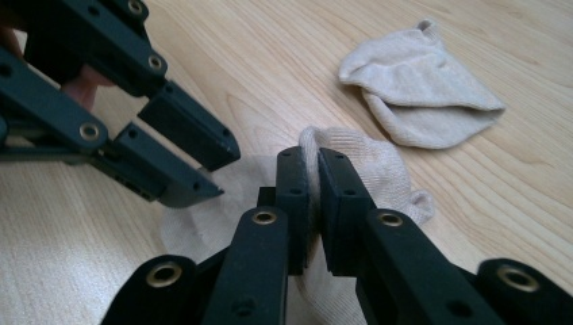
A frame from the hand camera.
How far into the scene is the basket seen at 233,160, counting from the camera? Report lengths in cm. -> The camera can't see the basket from here.
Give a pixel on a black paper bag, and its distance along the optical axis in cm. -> I don't see any black paper bag in this image.
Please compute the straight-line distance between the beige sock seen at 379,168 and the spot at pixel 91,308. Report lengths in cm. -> The beige sock seen at 379,168 and the spot at pixel 91,308 sit about 12.4cm from each other.
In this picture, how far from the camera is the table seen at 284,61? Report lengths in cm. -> Seen from the camera, the table seen at 284,61 lies at a depth of 20.6cm.
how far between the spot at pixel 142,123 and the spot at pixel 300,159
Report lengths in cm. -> The direct distance between the spot at pixel 142,123 and the spot at pixel 300,159 works out to 11.3cm.
